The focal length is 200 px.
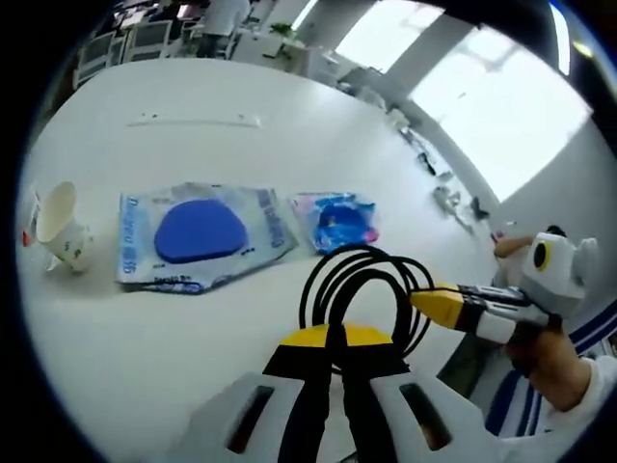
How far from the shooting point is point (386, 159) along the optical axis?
0.603 m

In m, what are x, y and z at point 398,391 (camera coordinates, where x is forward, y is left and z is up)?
(0.050, -0.023, -0.050)

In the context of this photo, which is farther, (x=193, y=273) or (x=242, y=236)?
(x=242, y=236)

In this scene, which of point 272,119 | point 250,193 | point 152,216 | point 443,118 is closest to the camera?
point 152,216

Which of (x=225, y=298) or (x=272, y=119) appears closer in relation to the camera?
(x=225, y=298)

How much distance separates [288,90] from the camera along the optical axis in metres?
0.569

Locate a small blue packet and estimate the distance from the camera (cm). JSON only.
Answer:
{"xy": [338, 218], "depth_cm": 31.3}

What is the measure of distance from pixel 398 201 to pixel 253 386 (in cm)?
50.1

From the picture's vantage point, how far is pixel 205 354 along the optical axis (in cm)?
14.5

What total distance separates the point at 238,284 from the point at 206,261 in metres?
0.042

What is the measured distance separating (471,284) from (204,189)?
687 millimetres

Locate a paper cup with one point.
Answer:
(60, 228)

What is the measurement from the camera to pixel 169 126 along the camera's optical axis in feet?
0.805

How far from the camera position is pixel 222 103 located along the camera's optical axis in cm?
35.2

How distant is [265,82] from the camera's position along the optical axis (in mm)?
527

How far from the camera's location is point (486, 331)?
105 mm

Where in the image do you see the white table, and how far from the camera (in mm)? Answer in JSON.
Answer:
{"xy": [289, 124], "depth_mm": 429}

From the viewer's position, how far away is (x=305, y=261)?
0.260m

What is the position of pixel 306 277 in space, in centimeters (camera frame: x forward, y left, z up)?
(24.8, 2.8, -4.8)

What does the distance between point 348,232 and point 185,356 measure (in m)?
0.273
